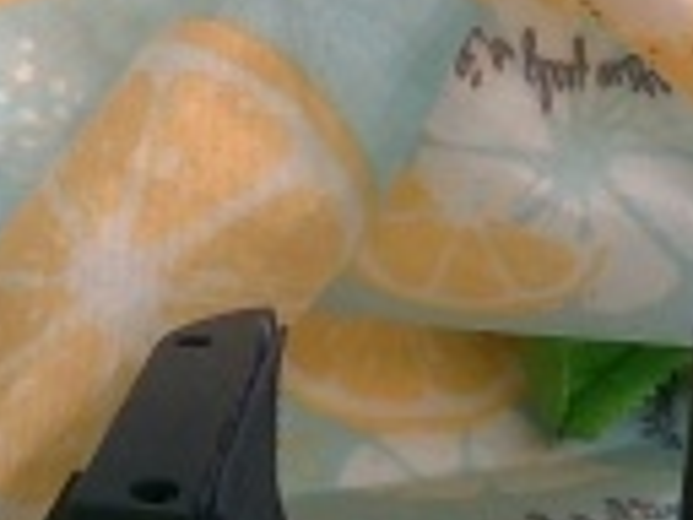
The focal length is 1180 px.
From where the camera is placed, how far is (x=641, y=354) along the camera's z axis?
6.61 inches

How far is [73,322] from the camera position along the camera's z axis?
4.39 inches

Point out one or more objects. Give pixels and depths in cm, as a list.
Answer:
- bag (78, 111): 12.0 cm

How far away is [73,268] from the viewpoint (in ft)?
0.37

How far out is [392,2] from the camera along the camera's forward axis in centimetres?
11.1

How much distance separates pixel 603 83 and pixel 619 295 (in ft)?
0.08

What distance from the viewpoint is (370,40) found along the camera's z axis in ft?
0.37

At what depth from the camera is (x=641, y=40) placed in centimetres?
12.4

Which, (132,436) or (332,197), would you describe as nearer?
(132,436)

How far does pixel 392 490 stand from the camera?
0.15 meters

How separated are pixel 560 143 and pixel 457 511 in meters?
0.05

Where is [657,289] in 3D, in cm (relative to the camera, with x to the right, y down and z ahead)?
(3.7, 0.4, 13.9)

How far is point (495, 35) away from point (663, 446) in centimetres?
7.5

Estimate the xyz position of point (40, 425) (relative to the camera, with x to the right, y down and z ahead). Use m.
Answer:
(-0.027, 0.015, 0.106)

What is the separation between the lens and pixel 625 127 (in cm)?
13.3
